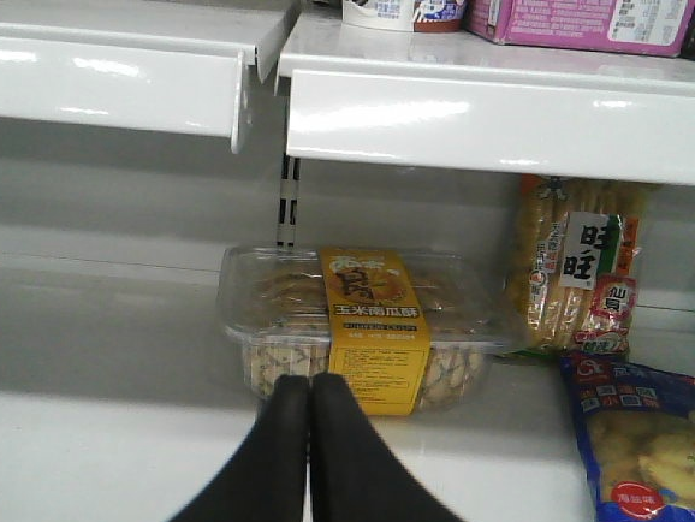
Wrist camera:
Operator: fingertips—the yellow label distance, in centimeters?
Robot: 32.1
